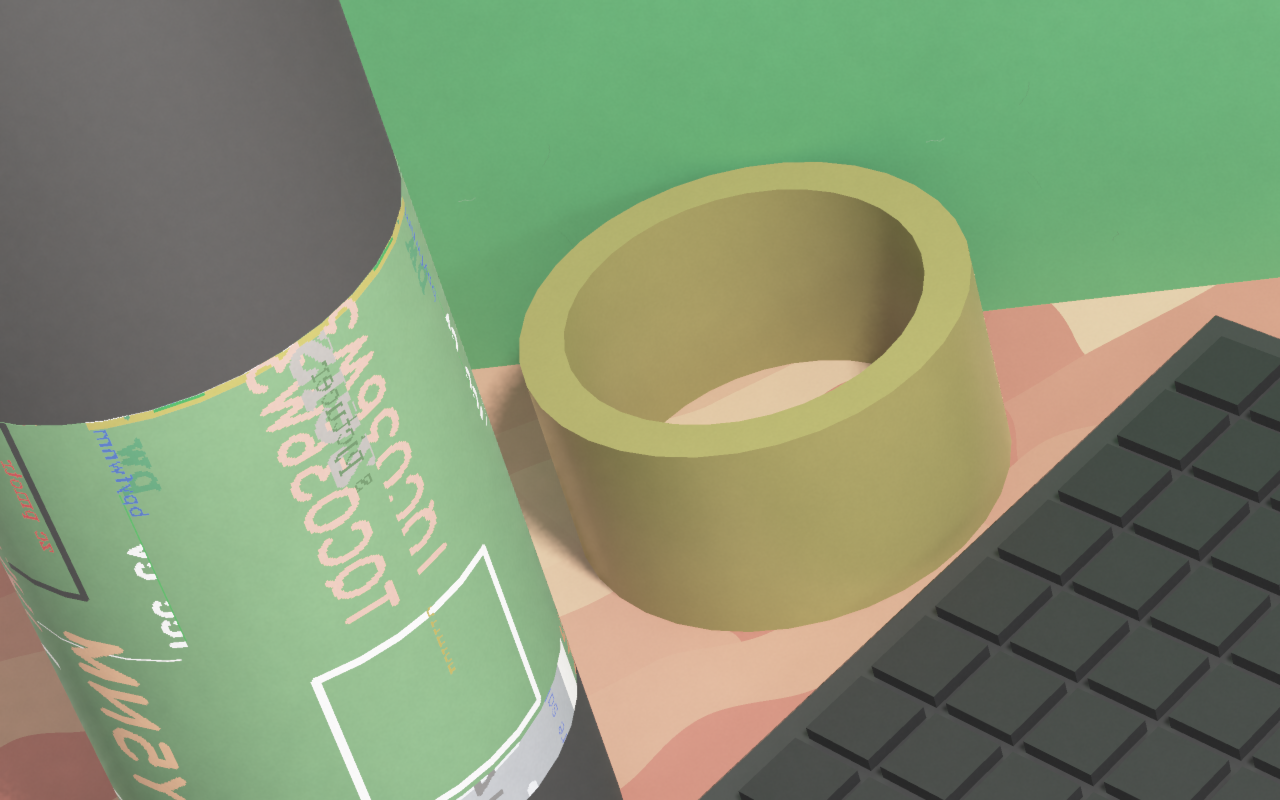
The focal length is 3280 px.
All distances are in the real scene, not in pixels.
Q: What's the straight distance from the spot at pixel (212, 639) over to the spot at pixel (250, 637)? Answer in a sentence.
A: Measured in 3D, the distance from the spot at pixel (212, 639) to the spot at pixel (250, 637) is 0.6 cm.
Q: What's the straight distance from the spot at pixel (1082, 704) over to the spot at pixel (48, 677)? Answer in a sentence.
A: Measured in 3D, the distance from the spot at pixel (1082, 704) to the spot at pixel (48, 677) is 23.5 cm.
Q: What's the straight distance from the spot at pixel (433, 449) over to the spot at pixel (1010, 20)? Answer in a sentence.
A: Measured in 3D, the distance from the spot at pixel (433, 449) to the spot at pixel (1010, 20) is 19.3 cm.
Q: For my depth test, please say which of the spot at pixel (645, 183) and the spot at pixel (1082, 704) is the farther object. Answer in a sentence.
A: Comparing how far the spot at pixel (645, 183) and the spot at pixel (1082, 704) are from the camera, the farther is the spot at pixel (645, 183).
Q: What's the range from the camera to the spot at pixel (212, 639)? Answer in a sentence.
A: The camera is separated from the spot at pixel (212, 639) by 54.2 cm.
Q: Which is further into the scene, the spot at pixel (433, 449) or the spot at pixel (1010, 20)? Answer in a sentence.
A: Of the spot at pixel (433, 449) and the spot at pixel (1010, 20), the more remote from the camera is the spot at pixel (1010, 20).
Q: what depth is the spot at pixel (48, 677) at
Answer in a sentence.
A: The distance between the lens and the spot at pixel (48, 677) is 71.3 cm.
